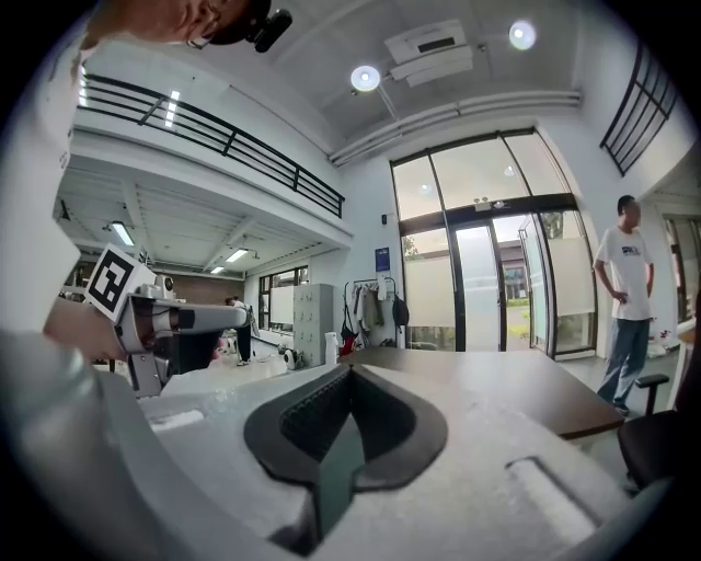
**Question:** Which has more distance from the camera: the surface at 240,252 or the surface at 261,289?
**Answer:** the surface at 261,289

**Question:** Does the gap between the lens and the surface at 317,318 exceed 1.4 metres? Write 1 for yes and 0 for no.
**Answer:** 1

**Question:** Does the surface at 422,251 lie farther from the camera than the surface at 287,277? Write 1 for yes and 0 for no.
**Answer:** 0

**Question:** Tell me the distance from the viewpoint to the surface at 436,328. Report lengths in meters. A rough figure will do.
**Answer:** 2.7 metres

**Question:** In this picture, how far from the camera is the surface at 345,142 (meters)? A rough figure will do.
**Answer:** 3.7 metres

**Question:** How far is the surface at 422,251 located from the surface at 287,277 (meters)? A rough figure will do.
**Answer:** 4.0 metres

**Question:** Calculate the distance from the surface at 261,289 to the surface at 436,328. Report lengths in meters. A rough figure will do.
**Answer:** 5.8 metres

